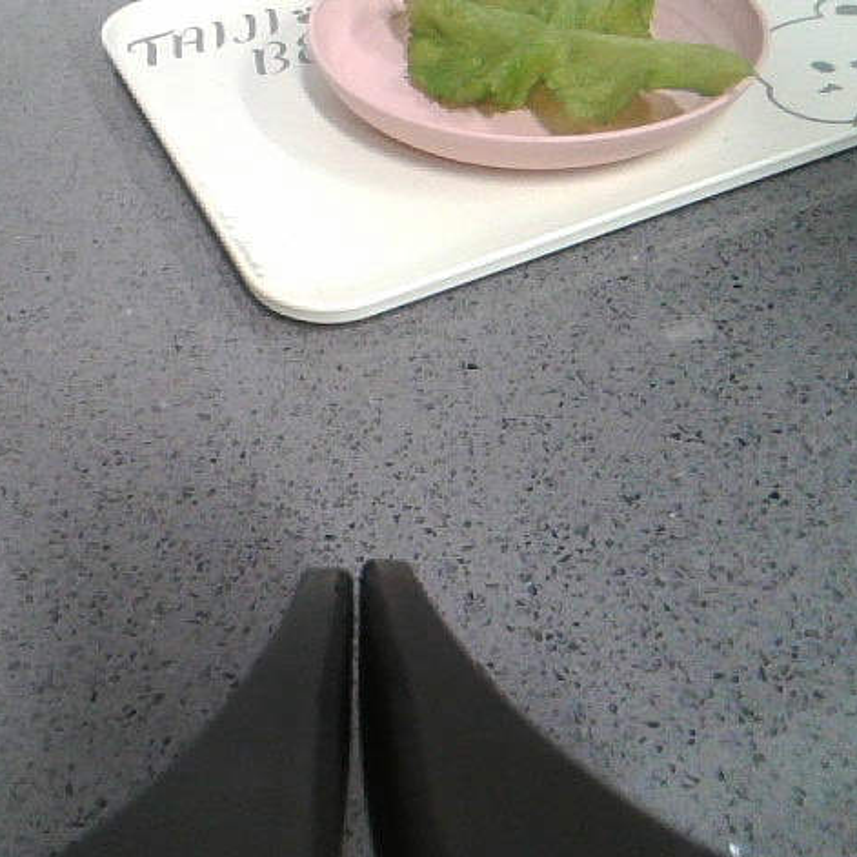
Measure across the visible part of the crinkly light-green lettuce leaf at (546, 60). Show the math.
Real span ≈ 14.3 cm
Endpoints: (408, 60), (745, 60)
Apparent span = 745 - 408 = 337 px
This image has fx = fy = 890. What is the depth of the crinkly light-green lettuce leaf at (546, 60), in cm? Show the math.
Distance from the camera = focal length · real span / apparent span = 890 · 14.3 / 337 = 37.8 cm
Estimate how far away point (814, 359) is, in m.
0.286
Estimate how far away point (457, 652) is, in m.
0.092
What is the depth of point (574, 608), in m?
0.231
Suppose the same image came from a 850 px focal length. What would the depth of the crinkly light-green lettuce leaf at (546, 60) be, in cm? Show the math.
Distance from the camera = focal length · real span / apparent span = 850 · 14.3 / 337 = 36.1 cm
